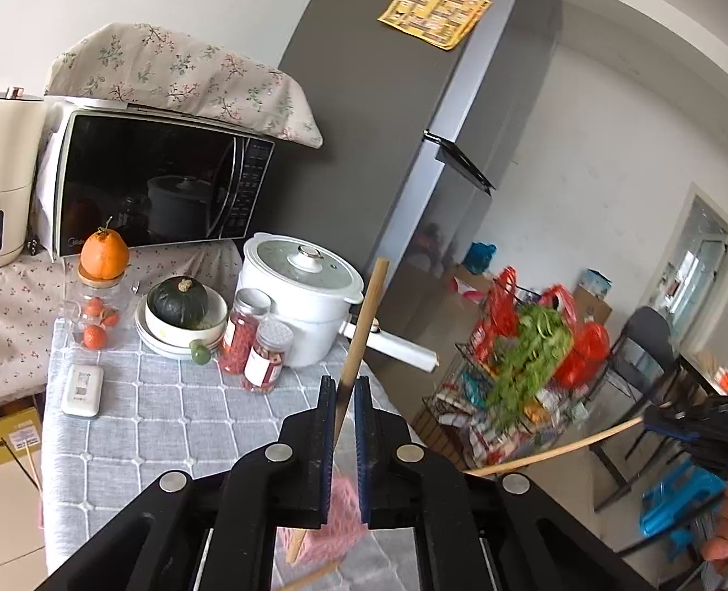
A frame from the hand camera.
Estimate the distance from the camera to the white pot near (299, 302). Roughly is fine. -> 55 centimeters.
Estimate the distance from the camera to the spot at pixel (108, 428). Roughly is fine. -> 33 centimeters.
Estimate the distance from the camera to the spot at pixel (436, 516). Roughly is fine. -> 6 centimeters.
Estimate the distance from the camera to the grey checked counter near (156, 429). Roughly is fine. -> 38 centimeters.
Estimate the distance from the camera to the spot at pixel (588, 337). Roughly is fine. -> 59 centimeters.
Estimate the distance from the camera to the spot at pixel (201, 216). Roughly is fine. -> 63 centimeters.
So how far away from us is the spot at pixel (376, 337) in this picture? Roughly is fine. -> Its depth is about 66 centimeters.
